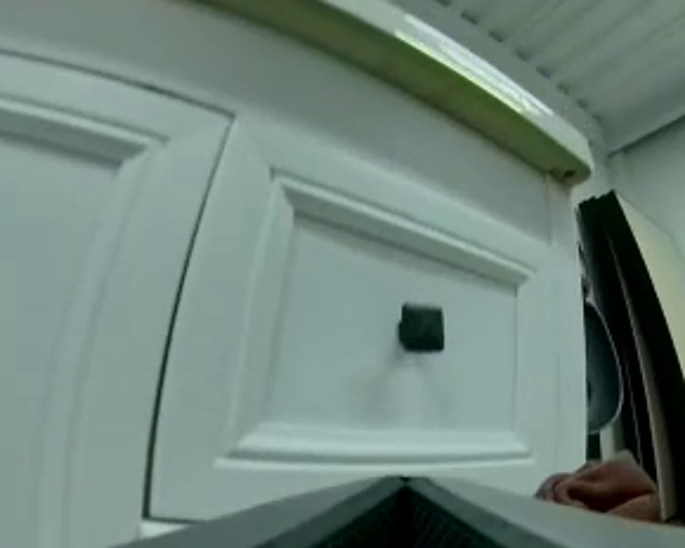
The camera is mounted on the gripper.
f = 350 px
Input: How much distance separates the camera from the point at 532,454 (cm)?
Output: 23.7 centimetres
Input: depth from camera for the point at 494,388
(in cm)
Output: 24.5 centimetres
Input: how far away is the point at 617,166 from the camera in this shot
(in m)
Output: 2.315 metres
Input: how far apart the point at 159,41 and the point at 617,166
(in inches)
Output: 126.5 inches
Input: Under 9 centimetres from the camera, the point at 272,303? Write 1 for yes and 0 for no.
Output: 0
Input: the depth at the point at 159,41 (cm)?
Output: 21.2 centimetres
